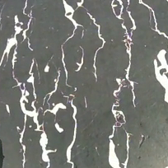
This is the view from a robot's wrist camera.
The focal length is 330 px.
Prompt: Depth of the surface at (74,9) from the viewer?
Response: About 0.359 meters

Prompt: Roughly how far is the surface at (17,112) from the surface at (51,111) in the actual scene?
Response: About 0.041 meters

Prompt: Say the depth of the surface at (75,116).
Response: About 0.310 meters

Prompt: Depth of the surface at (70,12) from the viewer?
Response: About 0.360 meters

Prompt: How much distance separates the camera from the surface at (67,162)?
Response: About 0.296 meters

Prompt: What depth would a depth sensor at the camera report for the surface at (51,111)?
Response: About 0.324 meters

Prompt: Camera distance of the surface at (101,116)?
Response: About 0.298 meters

